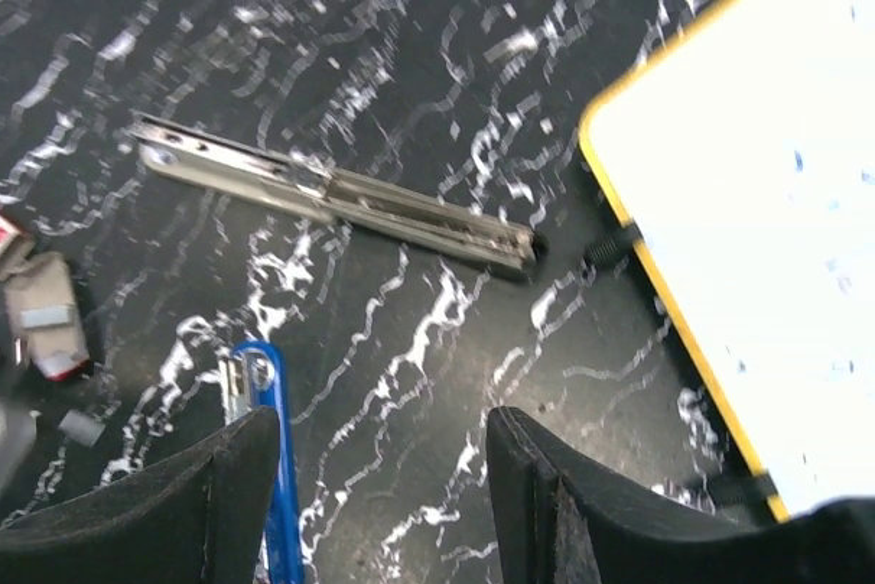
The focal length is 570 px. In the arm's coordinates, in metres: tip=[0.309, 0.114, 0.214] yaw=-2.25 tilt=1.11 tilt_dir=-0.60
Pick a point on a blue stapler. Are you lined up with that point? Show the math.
Blue stapler: at (254, 382)
Going straight down, the gripper lands at: (445, 453)
Gap right in the image ≈ -0.113 m
Gap up in the image ≈ 0.043 m
Image right, in the arm's axes = (cos(yaw), sin(yaw)) = (cos(-2.25), sin(-2.25)) = (-0.628, -0.778)
Image up, in the arm's axes = (-sin(yaw), cos(yaw)) = (0.778, -0.628)
Move = gap right × image right + gap up × image up = -0.113 × (-0.628, -0.778) + 0.043 × (0.778, -0.628) = (0.104, 0.061) m
Target = tip + move = (0.309, 0.114) + (0.104, 0.061) = (0.413, 0.175) m
Length of the move = √(0.104² + 0.061²) = 0.121 m
Lined up (within 0.02 m)? 0.121 ≥ 0.02, so no
